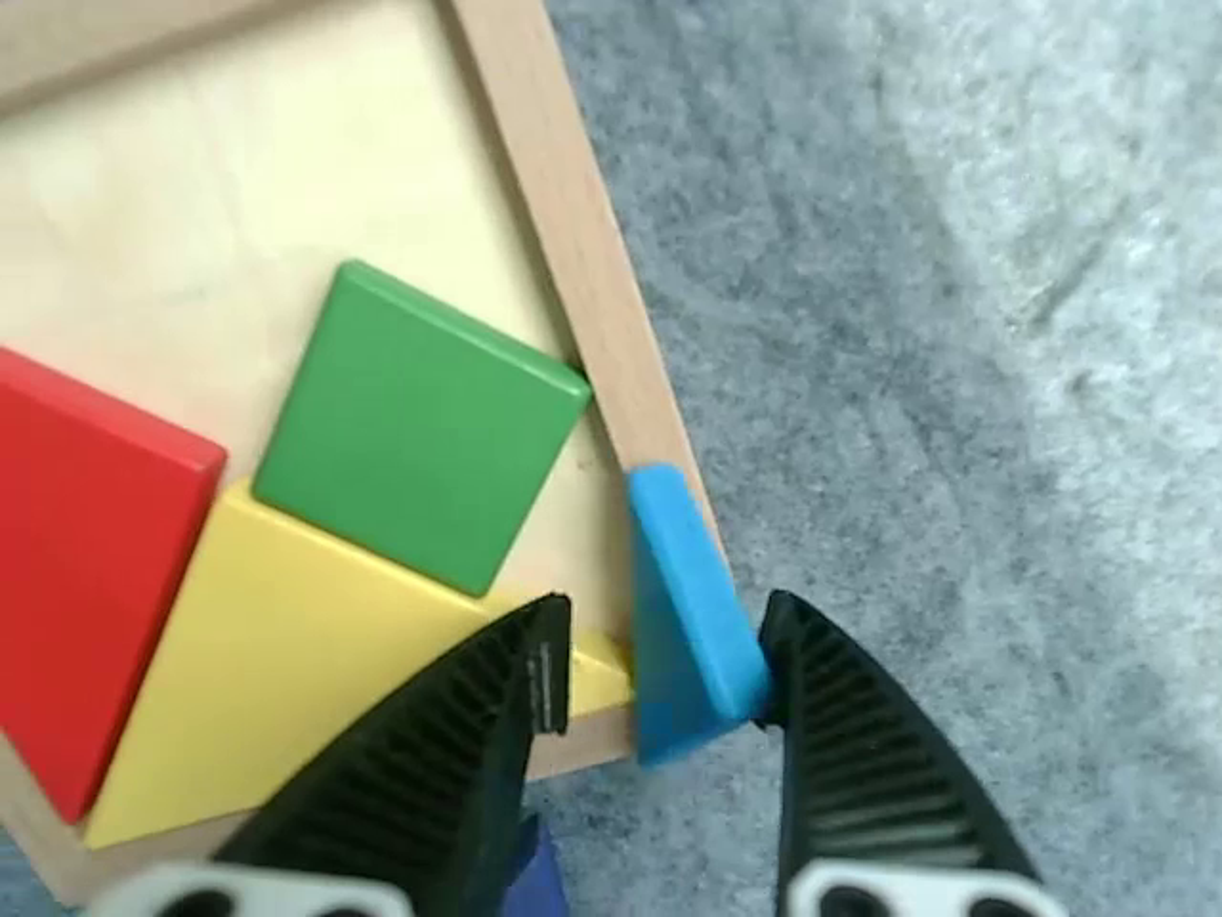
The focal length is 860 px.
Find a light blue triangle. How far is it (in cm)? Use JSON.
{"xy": [701, 679], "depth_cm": 11.0}
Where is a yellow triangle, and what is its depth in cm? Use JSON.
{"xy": [294, 625], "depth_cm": 12.3}
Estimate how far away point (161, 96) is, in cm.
10.7
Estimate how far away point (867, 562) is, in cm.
13.4
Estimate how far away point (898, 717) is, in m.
0.096
